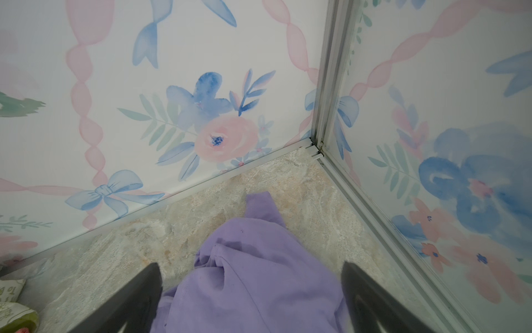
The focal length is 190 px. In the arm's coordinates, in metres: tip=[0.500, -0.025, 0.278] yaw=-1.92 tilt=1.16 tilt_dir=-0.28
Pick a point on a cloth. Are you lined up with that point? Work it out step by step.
Cloth: pixel (257, 286)
Where the gripper would land if lowered straight down: (270, 303)
Error right in the image ≈ -0.013 m
Error up in the image ≈ 0.015 m
Image right, in the arm's axes = (cos(yaw), sin(yaw)) = (cos(-1.92), sin(-1.92)) = (-0.342, -0.940)
Image up, in the arm's axes = (-sin(yaw), cos(yaw)) = (0.940, -0.342)
Move = error right × image right + error up × image up = -0.013 × (-0.342, -0.940) + 0.015 × (0.940, -0.342) = (0.019, 0.007) m
Target = tip + move = (0.500, -0.025) + (0.019, 0.007) = (0.519, -0.018) m
Distance to move = √(0.019² + 0.007²) = 0.02025 m
Lined up (within 0.02 m)? 0.02025 ≥ 0.02, so no
